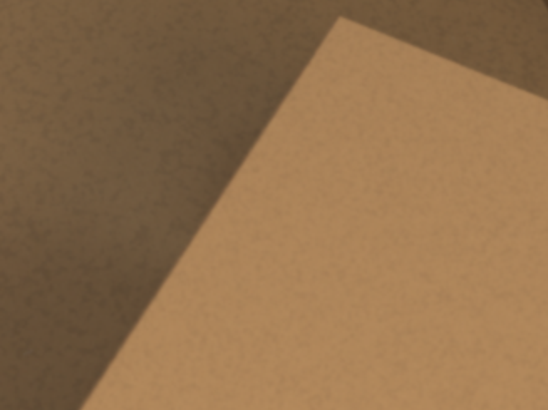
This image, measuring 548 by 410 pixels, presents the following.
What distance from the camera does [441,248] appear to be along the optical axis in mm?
349

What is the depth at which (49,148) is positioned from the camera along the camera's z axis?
48.4 cm

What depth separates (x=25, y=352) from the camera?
44.0cm

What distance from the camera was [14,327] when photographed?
44.4cm
